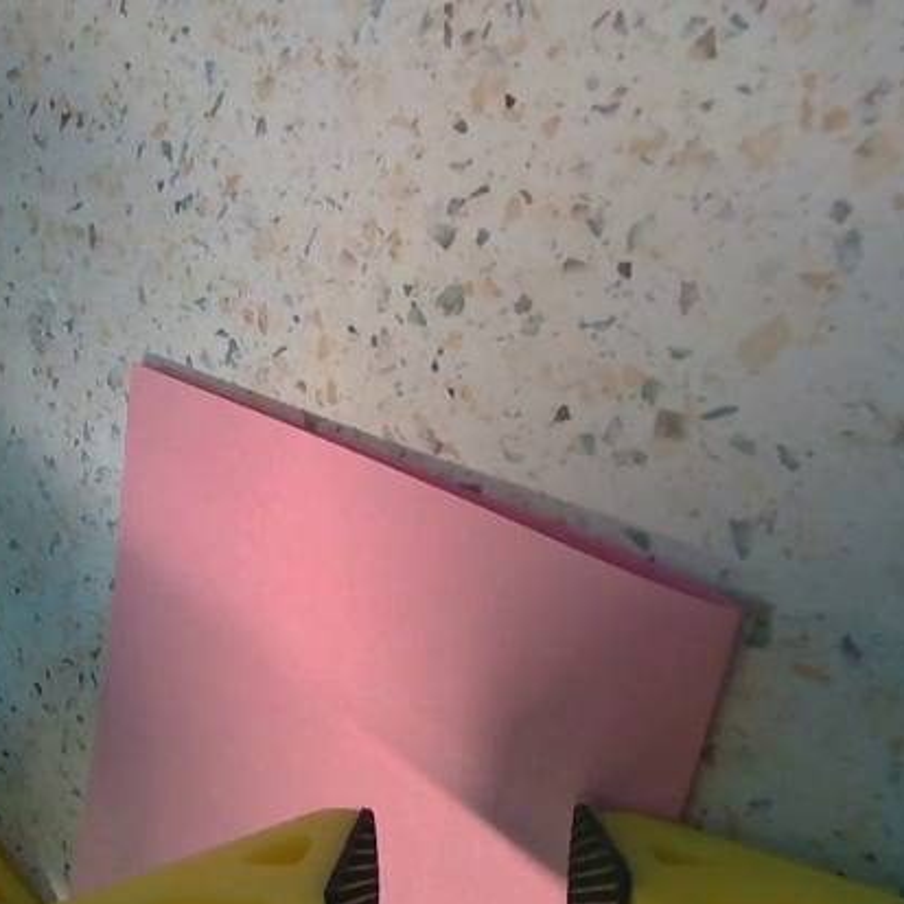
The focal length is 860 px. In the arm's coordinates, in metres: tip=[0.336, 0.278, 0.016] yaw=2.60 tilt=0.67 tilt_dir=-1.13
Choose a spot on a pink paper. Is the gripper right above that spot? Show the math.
Pink paper: at (342, 635)
Spot straight below the gripper: (513, 826)
Offset right in the picture ≈ -0.025 m
Offset up in the picture ≈ 0.020 m
Picture right, in the arm's axes = (cos(yaw), sin(yaw)) = (cos(2.60), sin(2.60)) = (-0.857, 0.516)
Picture up, in the arm's axes = (-sin(yaw), cos(yaw)) = (-0.516, -0.857)
Move = offset right * picture right + offset up * picture up = -0.025 * (-0.857, 0.516) + 0.020 * (-0.516, -0.857) = (0.011, -0.030) m
Goal = tip + move = (0.336, 0.278) + (0.011, -0.030) = (0.347, 0.248) m
Length of the move = sqrt(0.011^2 + (-0.030)^2) = 0.032 m
Lined up (within 0.02 m)? 0.032 >= 0.02, so no
